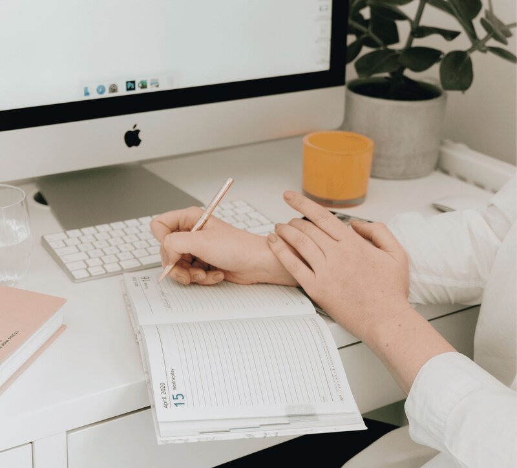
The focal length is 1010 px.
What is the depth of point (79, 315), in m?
1.09
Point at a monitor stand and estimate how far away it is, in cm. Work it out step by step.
Location: (110, 196)
Edge pixels: (35, 197), (198, 200)
Apparent size = √((198 − 35)² + (200 − 197)²) = 163 px
Actual size ≈ 21.8 cm
Depth = focal length × actual size / apparent size = 1010 × 21.8 / 163 = 135.1 cm
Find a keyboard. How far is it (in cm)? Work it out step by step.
Location: (132, 242)
Edge pixels: (55, 258), (268, 219)
Apparent size = √((268 − 55)² + (258 − 219)²) = 217 px
Actual size ≈ 26.0 cm
Depth = focal length × actual size / apparent size = 1010 × 26.0 / 217 = 121.0 cm
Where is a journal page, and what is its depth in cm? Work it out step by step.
Location: (246, 368)
Edge pixels: (149, 366), (343, 370)
Apparent size = √((343 − 149)² + (370 − 366)²) = 194 px
Actual size ≈ 19.5 cm
Depth = focal length × actual size / apparent size = 1010 × 19.5 / 194 = 101.5 cm
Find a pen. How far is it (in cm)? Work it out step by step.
Location: (203, 217)
Edge pixels: (159, 282), (231, 178)
Apparent size = √((231 − 159)² + (282 − 178)²) = 126 px
Actual size ≈ 14.1 cm
Depth = focal length × actual size / apparent size = 1010 × 14.1 / 126 = 113.0 cm
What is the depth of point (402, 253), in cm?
115.7
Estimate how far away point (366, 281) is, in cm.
110.9
